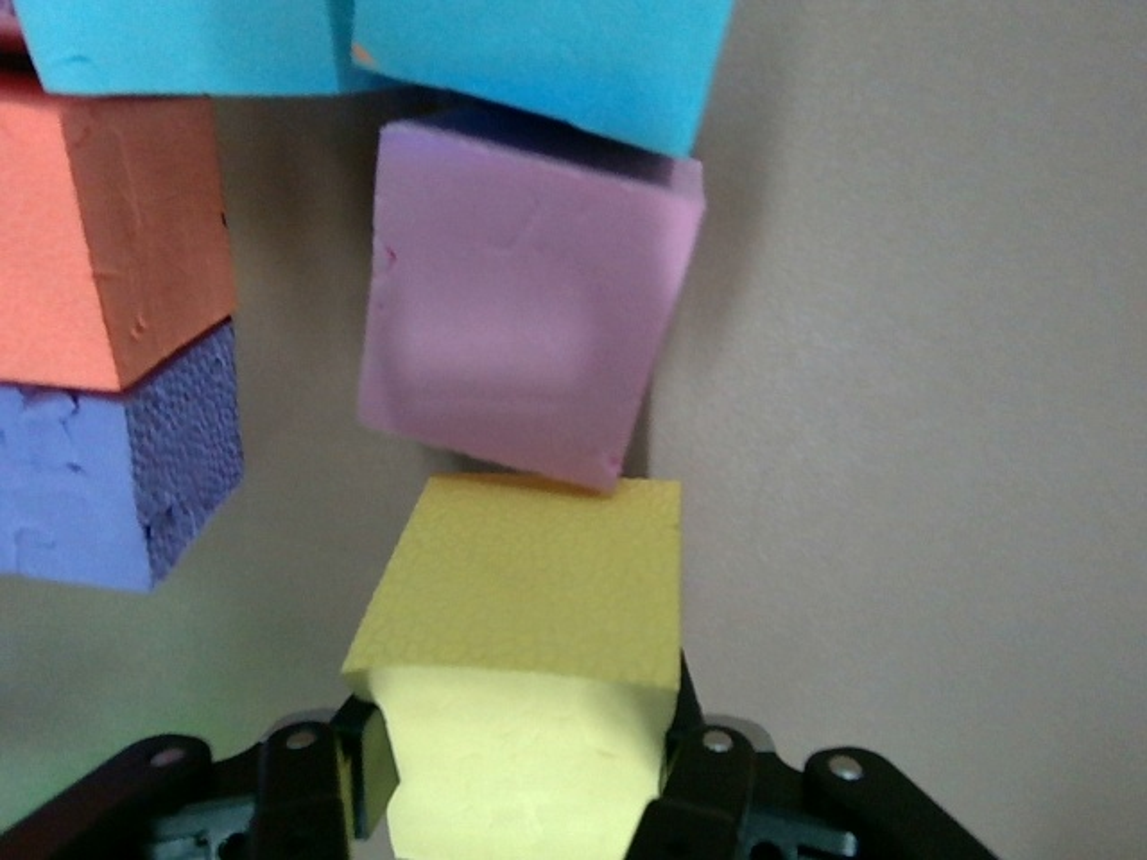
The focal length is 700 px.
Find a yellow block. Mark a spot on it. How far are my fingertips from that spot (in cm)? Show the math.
Where the fingertips would meet: pixel (535, 700), depth ≈ 16.4 cm
Yellow block: pixel (515, 653), depth ≈ 11.8 cm
Ahead = object depth − fingertip depth = 11.8 − 16.4 = -4.6 cm
Right of the fingertips ≈ -0.1 cm
Down from the fingertips ≈ -2.6 cm
Total distance = √(ahead² + right² + down²) = √((-4.6)² + (-0.1)² + (-2.6)²) = 5.3 cm
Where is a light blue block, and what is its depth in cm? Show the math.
Location: (619, 70)
Opposite edges: (402, 78), (710, 78)
Span in the image = 710 − 402 = 308 px
True span ≈ 5.3 cm
Depth = focal length × true span / span in the image = 700 × 5.3 / 308 = 12.0 cm
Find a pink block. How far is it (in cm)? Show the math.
Location: (534, 237)
Opposite edges: (376, 253), (665, 330)
Span in the image = √((665 − 376)² + (330 − 253)²) = 299 px
True span ≈ 5.8 cm
Depth = focal length × true span / span in the image = 700 × 5.8 / 299 = 13.6 cm
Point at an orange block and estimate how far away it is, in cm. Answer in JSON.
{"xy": [117, 276], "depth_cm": 15.1}
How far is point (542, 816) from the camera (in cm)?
13.4
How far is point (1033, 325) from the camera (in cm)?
17.9
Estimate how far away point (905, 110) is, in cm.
16.0
